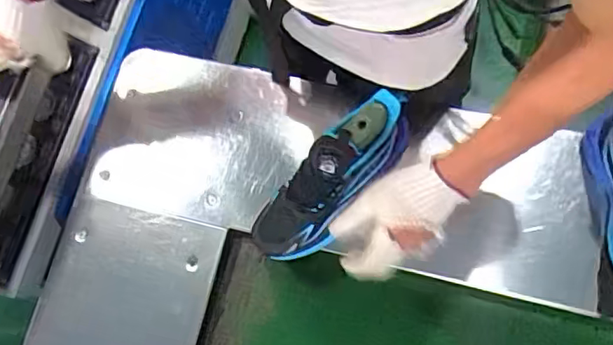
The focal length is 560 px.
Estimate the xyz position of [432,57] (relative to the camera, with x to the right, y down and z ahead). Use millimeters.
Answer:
(138, -126, 609)

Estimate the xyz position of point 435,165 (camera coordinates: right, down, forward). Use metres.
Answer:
(0.133, -0.007, 0.574)

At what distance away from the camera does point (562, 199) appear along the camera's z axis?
74.3 cm

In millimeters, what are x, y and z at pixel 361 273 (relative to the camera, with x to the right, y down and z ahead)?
(64, 116, 640)

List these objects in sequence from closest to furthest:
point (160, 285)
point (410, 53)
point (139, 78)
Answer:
point (410, 53), point (160, 285), point (139, 78)

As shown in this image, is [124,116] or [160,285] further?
[124,116]

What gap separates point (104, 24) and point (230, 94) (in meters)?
0.289

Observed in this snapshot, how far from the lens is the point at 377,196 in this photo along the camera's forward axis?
0.594 metres

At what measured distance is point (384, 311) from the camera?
745mm

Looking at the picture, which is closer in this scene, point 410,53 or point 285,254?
point 410,53

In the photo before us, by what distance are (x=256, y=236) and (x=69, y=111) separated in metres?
0.426

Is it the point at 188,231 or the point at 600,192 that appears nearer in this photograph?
the point at 600,192

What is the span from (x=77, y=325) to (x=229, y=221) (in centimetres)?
25.9

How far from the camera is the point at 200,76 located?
0.863 meters

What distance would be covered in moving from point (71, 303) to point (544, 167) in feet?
2.265

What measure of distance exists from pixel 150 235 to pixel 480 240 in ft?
1.538

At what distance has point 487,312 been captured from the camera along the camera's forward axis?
739 millimetres

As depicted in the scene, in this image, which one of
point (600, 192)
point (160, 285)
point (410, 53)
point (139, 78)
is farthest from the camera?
point (139, 78)

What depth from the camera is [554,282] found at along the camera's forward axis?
727mm

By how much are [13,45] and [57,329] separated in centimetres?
39.1

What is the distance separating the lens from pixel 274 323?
769 millimetres

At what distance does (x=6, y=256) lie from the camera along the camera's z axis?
88.3 cm

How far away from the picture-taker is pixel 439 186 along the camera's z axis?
584mm
